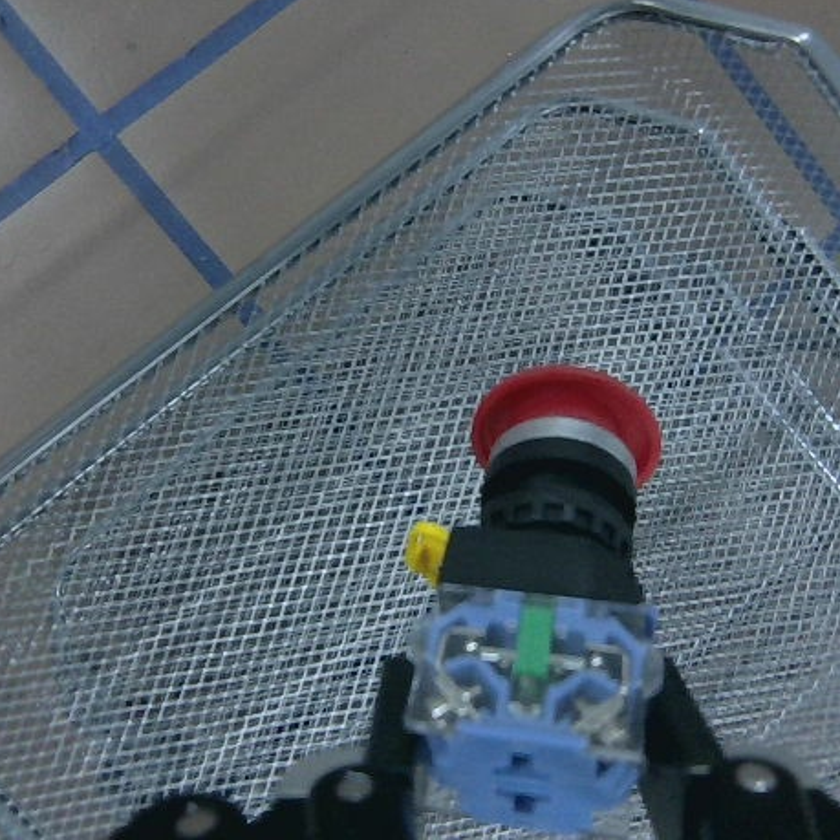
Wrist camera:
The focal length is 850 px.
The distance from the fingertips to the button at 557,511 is 3.7cm.
